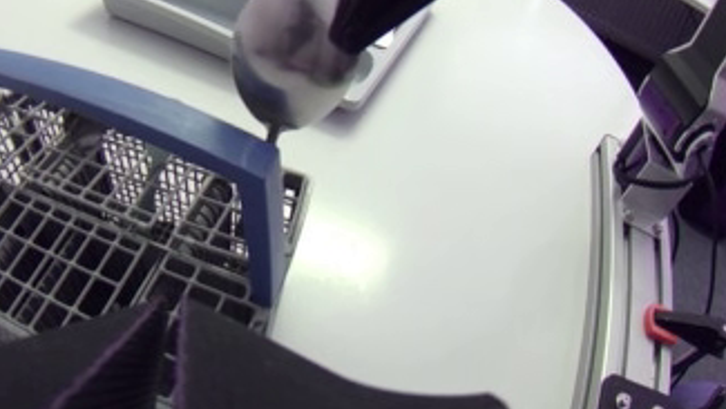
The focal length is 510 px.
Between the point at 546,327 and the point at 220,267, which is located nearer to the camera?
the point at 220,267

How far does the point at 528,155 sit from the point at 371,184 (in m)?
0.186

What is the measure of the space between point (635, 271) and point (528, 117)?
224mm

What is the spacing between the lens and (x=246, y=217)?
176 millimetres

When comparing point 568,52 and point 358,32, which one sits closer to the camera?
point 358,32

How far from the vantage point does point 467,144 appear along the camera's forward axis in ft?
1.664

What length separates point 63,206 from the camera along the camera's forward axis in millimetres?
234

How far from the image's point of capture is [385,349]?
1.180ft

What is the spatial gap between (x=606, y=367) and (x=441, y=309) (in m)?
0.144

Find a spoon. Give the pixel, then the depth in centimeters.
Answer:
[284, 43], 14.9 centimeters

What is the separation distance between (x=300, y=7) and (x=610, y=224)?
1.280 ft

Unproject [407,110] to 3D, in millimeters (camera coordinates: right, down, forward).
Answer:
(48, -95, 518)

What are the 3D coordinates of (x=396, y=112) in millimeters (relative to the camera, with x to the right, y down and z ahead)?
(36, -92, 513)

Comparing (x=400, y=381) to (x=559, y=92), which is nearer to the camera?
(x=400, y=381)

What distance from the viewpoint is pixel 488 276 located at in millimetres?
417

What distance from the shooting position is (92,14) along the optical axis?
528 millimetres

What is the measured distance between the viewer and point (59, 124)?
0.841ft

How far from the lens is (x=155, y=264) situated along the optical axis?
0.230 m
